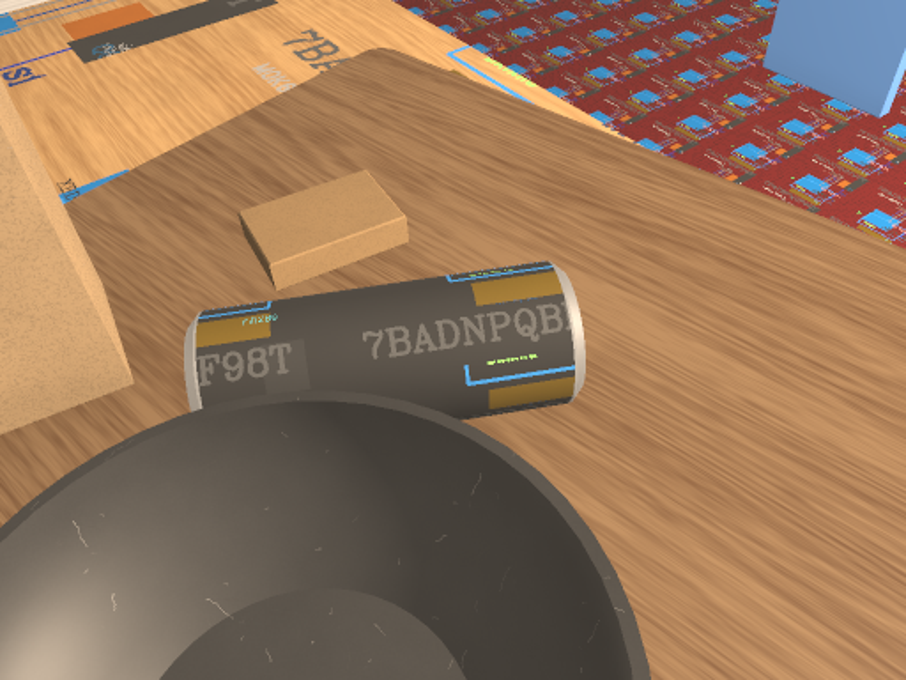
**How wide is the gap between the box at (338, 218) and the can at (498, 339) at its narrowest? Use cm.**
5.0 cm.

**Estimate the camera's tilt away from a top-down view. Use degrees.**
44°.

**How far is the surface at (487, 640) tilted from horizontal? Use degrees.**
40°.

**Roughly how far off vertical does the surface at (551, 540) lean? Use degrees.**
15°.

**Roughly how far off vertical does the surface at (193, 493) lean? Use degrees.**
30°.

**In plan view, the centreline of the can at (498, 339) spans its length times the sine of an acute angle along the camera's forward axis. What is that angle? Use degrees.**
9°.

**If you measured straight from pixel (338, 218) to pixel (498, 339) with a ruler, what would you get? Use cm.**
13.5 cm.

